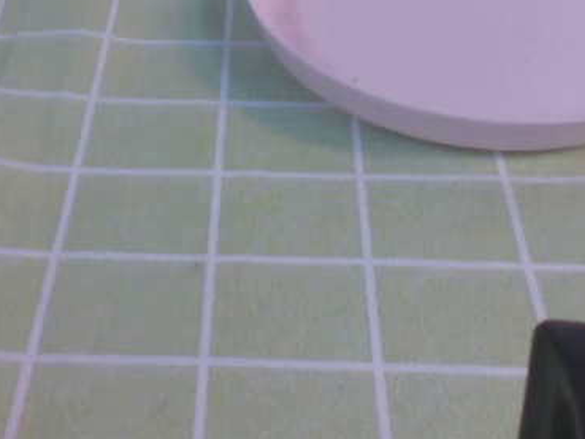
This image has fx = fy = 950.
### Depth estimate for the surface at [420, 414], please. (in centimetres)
Approximately 25.6 cm.

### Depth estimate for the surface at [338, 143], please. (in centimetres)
Approximately 33.6 cm.

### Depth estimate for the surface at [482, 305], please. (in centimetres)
Approximately 28.4 cm.

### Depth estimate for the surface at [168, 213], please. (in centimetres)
Approximately 30.8 cm.

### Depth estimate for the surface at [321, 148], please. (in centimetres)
Approximately 33.4 cm.

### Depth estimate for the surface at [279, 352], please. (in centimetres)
Approximately 26.9 cm.

